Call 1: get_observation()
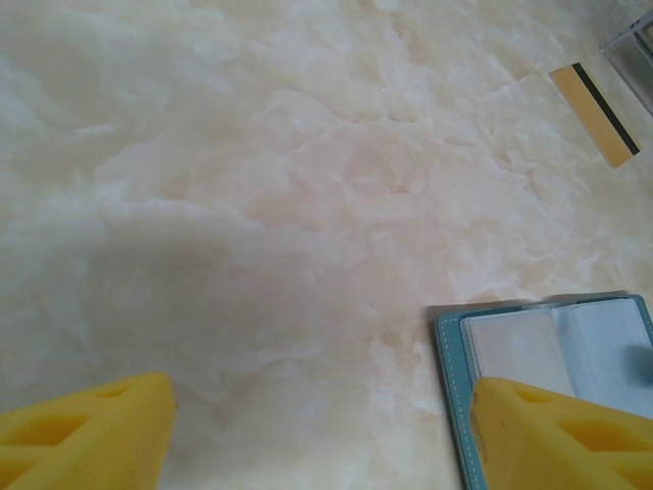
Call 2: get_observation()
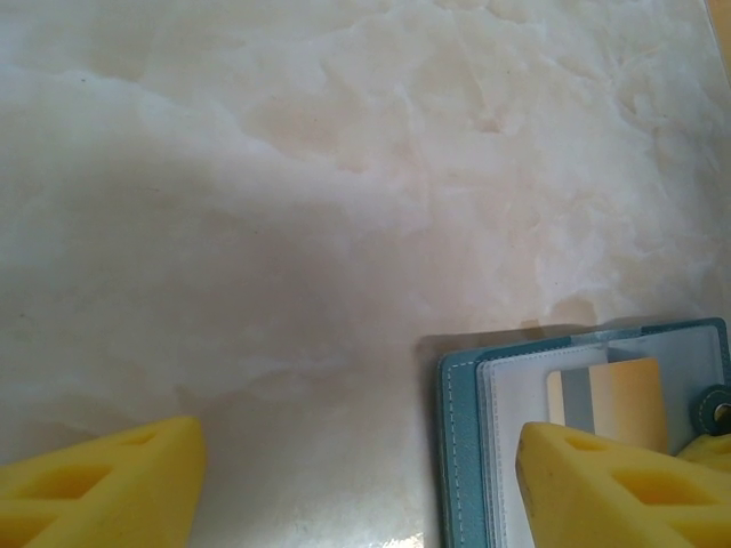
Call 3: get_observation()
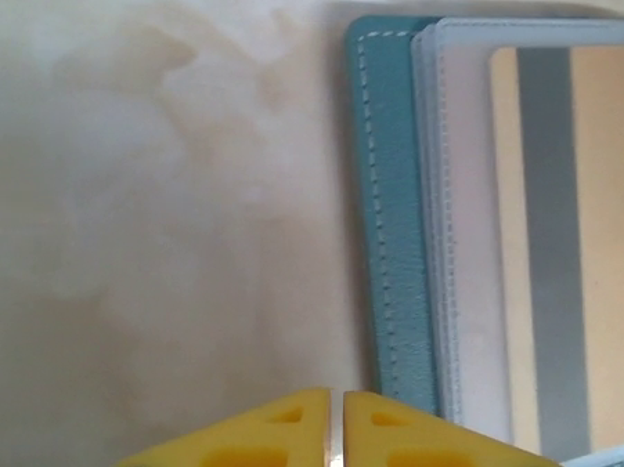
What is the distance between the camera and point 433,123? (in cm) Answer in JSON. {"estimate_cm": 10.3}
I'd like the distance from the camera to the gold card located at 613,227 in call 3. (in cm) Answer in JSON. {"estimate_cm": 11.4}
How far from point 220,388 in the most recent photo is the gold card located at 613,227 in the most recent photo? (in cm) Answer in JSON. {"estimate_cm": 8.8}
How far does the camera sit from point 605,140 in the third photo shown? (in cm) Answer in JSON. {"estimate_cm": 11.2}
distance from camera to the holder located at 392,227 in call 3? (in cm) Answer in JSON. {"estimate_cm": 10.3}
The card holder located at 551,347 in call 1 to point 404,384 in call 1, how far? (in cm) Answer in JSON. {"estimate_cm": 8.1}
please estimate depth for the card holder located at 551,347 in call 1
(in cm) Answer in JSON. {"estimate_cm": 19.4}
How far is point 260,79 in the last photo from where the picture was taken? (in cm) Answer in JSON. {"estimate_cm": 10.3}
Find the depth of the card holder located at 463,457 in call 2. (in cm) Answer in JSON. {"estimate_cm": 12.6}
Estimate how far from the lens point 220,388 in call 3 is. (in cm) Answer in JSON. {"estimate_cm": 10.3}
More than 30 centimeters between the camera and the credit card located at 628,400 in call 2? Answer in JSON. {"estimate": false}
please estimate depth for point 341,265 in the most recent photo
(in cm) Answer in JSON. {"estimate_cm": 10.8}
